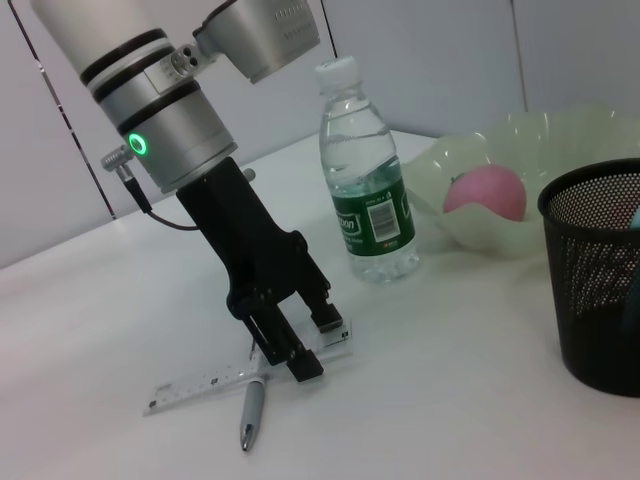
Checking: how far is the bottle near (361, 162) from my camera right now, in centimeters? 44.6 centimeters
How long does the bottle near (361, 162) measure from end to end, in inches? 7.0 inches
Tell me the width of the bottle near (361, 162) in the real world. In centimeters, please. 5.8 centimeters
